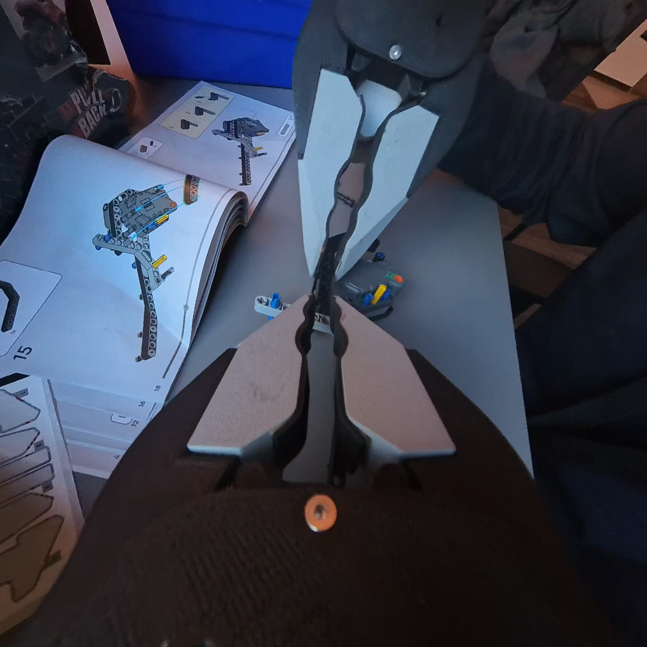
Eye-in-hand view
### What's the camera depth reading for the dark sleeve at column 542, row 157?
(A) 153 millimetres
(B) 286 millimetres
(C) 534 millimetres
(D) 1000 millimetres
B

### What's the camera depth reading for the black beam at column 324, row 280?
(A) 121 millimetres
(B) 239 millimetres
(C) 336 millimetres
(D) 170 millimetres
D

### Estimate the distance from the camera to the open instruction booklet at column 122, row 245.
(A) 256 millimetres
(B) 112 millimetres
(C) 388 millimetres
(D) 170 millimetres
D

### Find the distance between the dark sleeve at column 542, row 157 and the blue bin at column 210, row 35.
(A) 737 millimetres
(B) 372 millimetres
B

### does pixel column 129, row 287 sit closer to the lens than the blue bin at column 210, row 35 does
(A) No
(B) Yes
B

